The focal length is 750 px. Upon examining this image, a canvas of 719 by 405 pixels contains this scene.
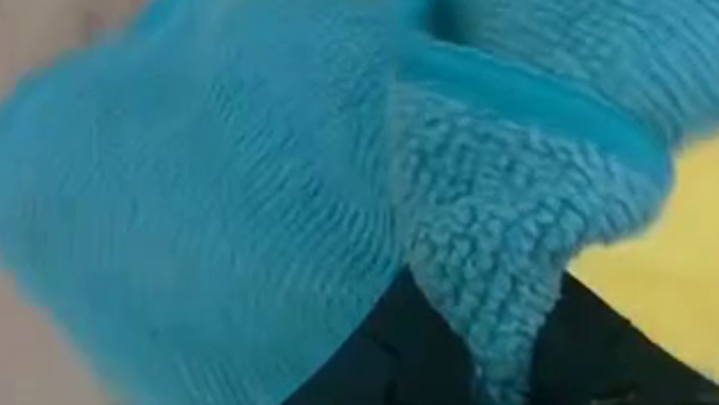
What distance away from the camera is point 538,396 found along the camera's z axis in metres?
0.07

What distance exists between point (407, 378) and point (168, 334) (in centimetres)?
9.4

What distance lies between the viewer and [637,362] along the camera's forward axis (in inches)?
2.68

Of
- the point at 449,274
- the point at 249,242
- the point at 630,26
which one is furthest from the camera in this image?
the point at 249,242

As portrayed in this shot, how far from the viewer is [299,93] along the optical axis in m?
0.14

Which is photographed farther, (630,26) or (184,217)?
(184,217)

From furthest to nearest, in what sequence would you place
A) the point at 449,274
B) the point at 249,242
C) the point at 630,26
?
the point at 249,242
the point at 630,26
the point at 449,274

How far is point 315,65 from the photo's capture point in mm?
142

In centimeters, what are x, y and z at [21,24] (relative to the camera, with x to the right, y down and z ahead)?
(-9.4, -5.0, 20.8)

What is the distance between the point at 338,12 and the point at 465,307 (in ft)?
0.25

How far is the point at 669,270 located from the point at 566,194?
12.4 centimetres

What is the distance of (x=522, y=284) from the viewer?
0.283 ft

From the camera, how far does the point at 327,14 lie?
5.68 inches

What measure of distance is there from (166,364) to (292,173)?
4.6 centimetres

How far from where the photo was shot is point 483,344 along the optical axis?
0.08 m

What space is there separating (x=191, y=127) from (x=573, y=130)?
0.265 feet

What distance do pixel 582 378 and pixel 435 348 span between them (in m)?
0.01

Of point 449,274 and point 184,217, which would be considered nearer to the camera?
point 449,274

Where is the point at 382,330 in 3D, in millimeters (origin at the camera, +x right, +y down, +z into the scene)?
(2, 12, 75)

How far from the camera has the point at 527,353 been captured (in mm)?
74

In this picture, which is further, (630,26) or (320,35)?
(320,35)

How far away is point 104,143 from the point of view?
0.16 meters

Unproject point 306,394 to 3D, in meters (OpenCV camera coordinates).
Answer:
(-0.004, 0.016, 0.064)
